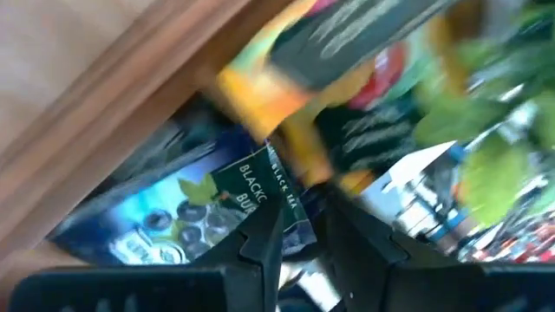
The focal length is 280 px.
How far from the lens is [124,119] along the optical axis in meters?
0.12

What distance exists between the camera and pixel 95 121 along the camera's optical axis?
0.379 feet

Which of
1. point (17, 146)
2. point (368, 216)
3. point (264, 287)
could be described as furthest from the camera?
point (17, 146)

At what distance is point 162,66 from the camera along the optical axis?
0.375ft

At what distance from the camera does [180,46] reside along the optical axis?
11.3 centimetres

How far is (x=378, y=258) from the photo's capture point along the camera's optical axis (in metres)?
0.06

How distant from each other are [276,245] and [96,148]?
0.309ft

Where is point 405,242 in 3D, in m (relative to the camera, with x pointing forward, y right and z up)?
(0.066, 0.029, -0.020)

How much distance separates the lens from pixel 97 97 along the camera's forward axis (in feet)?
0.36

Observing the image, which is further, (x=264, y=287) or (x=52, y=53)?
(x=52, y=53)

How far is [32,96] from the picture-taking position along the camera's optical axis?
0.10m

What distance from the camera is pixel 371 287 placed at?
0.220 ft

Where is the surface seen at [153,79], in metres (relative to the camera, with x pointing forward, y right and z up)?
(0.116, -0.053, 0.032)

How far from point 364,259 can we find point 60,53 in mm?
118

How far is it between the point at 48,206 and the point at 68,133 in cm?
3.8

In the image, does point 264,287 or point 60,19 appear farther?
point 60,19

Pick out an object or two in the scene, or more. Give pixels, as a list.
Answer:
- black sachet (264,187)

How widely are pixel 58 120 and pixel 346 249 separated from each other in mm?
117
